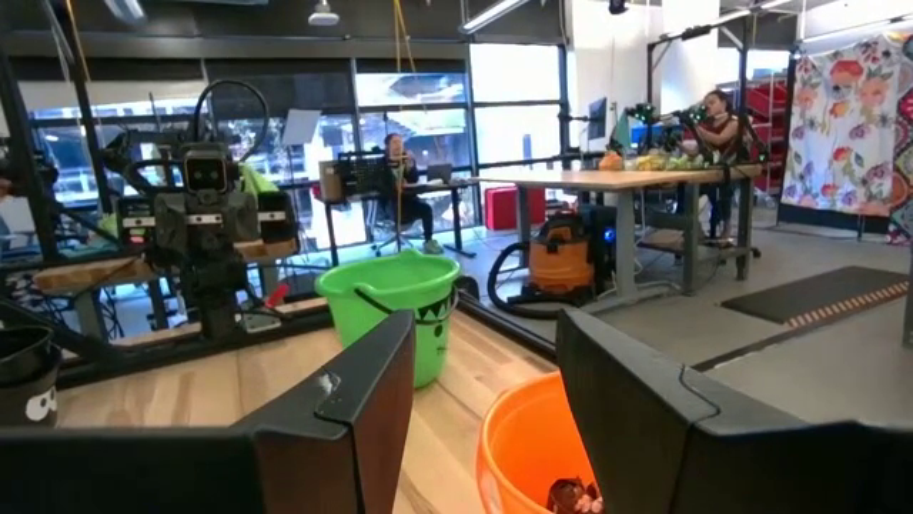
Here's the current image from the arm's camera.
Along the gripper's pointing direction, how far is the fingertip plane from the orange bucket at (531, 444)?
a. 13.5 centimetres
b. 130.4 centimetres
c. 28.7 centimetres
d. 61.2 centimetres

a. 13.5 centimetres

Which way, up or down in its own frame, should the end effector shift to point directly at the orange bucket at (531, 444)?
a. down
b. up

a. down

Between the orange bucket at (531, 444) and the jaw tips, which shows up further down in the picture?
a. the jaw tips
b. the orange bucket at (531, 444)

b. the orange bucket at (531, 444)

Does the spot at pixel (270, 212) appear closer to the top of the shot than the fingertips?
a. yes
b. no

a. yes

